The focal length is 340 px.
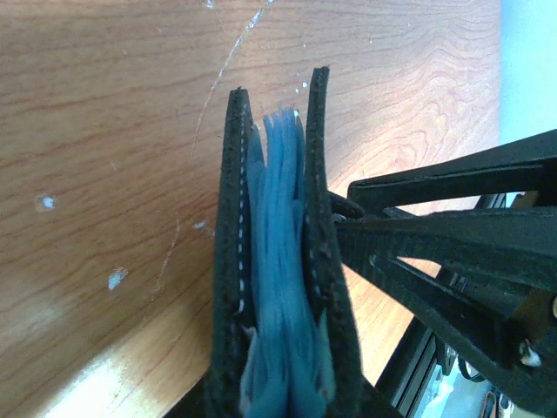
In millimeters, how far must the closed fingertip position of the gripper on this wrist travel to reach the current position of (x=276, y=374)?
36

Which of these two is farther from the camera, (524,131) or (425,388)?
(524,131)

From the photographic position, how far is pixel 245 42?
12.6 cm

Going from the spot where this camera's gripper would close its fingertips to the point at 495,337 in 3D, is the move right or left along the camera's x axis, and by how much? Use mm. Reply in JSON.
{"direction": "right", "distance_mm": 68}

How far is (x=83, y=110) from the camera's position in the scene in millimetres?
86

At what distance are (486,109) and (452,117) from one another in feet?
0.54

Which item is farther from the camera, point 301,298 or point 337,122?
point 337,122

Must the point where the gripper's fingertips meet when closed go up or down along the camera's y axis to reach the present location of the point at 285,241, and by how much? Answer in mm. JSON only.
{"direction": "up", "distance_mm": 28}

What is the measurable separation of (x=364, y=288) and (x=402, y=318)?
8.0cm

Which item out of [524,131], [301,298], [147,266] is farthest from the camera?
[524,131]

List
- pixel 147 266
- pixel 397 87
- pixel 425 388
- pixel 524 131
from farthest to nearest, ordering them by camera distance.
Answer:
pixel 524 131, pixel 425 388, pixel 397 87, pixel 147 266

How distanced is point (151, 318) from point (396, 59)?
21.7 centimetres

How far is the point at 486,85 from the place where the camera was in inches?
17.41

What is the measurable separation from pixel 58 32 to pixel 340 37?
0.441 ft

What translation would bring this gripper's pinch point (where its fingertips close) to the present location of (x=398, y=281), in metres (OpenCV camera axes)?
(0.039, -0.011, 0.017)

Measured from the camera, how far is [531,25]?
1.624ft

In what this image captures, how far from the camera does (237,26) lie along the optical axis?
122 mm

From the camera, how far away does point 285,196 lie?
0.07 metres

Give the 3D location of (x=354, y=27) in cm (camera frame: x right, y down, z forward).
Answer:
(4.3, -9.9, 18.4)

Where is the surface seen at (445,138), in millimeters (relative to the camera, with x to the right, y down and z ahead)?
(162, -69, 323)

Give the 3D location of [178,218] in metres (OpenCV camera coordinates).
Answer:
(-0.031, 0.003, 0.110)

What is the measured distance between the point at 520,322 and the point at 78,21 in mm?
147

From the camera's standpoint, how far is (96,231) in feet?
0.30

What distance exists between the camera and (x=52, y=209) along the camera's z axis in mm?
83

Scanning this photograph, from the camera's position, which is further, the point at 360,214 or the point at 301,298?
the point at 360,214

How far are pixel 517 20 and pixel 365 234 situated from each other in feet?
1.94

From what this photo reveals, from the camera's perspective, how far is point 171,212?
0.353 feet
